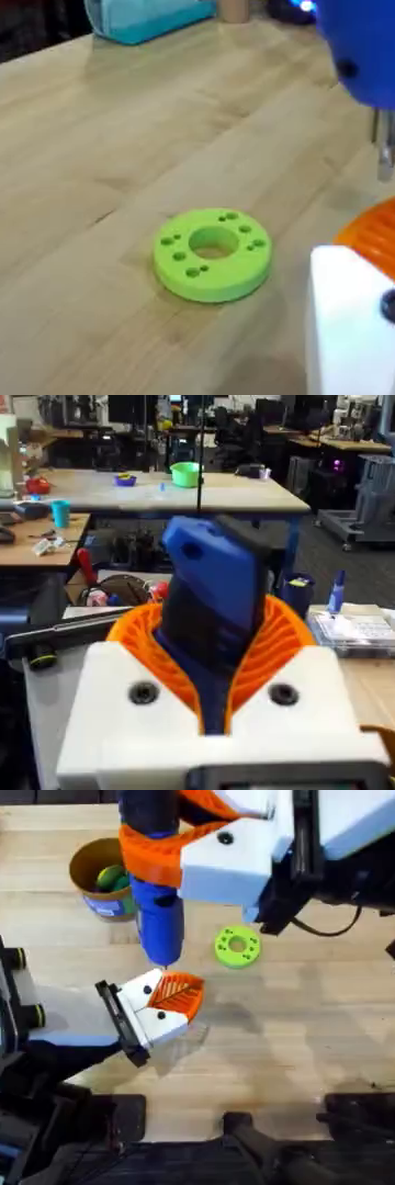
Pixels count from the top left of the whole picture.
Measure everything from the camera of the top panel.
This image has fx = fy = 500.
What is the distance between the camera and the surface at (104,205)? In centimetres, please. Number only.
44.8

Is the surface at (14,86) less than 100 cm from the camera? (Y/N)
Y.

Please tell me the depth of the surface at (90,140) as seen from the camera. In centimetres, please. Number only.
53.0

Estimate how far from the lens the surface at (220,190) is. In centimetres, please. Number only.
46.2

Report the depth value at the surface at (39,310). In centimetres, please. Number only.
36.2

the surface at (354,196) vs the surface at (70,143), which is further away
surface at (70,143)

